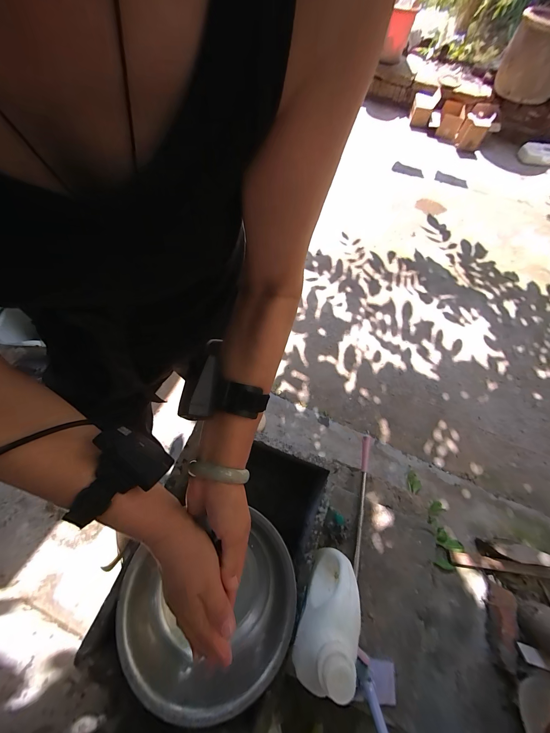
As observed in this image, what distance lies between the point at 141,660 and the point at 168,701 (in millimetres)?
91

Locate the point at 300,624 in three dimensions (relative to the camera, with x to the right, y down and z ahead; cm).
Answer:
(5.6, 58.0, 59.3)

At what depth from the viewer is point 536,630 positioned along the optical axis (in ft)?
3.059

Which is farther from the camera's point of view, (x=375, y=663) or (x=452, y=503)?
(x=452, y=503)

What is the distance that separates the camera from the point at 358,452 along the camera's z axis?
1290 millimetres

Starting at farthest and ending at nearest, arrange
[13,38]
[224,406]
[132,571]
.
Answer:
[132,571]
[224,406]
[13,38]

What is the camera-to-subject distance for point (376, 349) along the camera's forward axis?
160.0 cm

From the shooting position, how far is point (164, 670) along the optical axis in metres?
0.573

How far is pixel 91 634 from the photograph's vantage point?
0.581 metres

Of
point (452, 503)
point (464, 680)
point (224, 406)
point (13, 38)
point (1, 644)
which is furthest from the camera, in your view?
point (452, 503)

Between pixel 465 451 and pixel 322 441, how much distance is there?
0.748 metres

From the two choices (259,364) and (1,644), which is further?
(1,644)

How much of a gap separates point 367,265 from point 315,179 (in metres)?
1.923

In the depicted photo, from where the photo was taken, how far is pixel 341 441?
1.317 metres

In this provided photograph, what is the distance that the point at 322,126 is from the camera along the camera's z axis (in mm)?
187

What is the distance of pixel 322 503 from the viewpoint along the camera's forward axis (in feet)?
2.373

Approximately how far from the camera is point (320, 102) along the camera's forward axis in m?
0.170

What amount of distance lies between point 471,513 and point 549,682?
499 mm

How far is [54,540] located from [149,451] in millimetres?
1158

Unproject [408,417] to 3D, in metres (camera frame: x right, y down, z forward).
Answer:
(0.727, 0.277, 1.432)

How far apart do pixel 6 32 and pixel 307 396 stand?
138.9cm

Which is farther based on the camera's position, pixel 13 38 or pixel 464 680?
pixel 464 680

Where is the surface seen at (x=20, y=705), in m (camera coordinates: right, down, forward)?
(-0.567, 0.756, 0.588)
